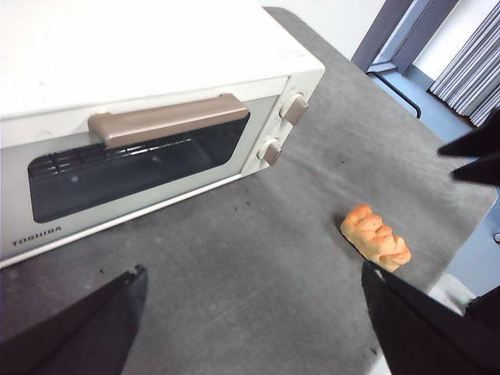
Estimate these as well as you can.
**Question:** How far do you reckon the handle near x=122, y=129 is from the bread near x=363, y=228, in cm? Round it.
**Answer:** 39 cm

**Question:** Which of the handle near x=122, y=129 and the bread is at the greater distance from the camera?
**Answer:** the bread

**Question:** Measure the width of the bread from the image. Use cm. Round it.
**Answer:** 6 cm

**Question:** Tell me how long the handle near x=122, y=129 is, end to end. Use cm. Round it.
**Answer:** 13 cm

